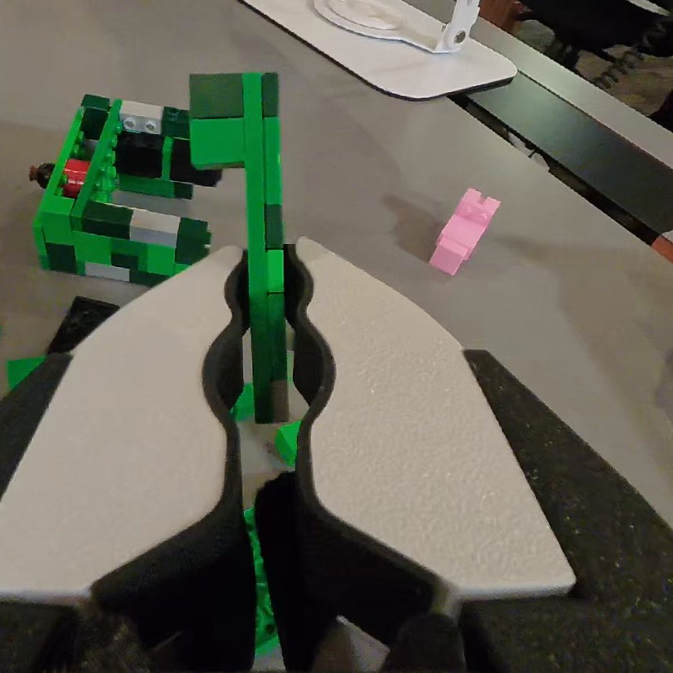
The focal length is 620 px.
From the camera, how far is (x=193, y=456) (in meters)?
0.078

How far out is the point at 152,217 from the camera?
0.206m

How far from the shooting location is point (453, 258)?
0.284m

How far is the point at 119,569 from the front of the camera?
6.5 centimetres

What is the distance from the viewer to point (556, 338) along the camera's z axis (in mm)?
282

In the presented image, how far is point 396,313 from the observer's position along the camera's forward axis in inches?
4.15

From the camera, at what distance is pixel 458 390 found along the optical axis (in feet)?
0.299
